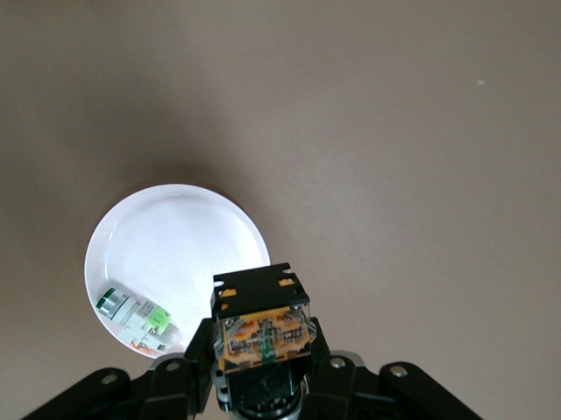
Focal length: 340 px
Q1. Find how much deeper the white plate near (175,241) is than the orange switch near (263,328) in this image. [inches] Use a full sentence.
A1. Relative to the camera, the white plate near (175,241) is deeper than the orange switch near (263,328) by 8.9in.

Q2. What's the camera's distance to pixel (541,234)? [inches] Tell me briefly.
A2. In camera coordinates, pixel (541,234) has a depth of 14.6in.

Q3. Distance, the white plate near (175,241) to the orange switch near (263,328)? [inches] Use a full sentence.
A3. The vector from the white plate near (175,241) to the orange switch near (263,328) has a length of 9.7in.

